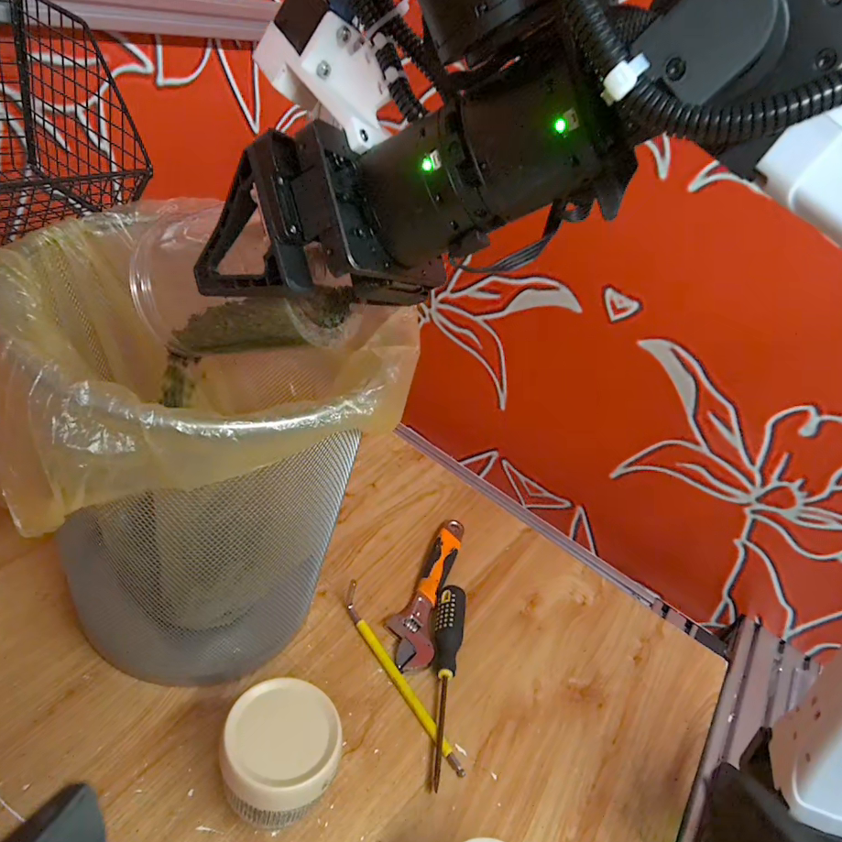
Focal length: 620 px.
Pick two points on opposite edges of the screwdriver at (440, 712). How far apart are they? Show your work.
Real size ≈ 18.5 cm
Endpoints: (435, 791), (450, 584)
Apparent size = sqrt((450 - 435)^2 + (791 - 584)^2) = 208 px
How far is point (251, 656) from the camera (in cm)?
52.5
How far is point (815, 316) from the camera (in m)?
0.594
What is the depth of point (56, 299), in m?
0.433
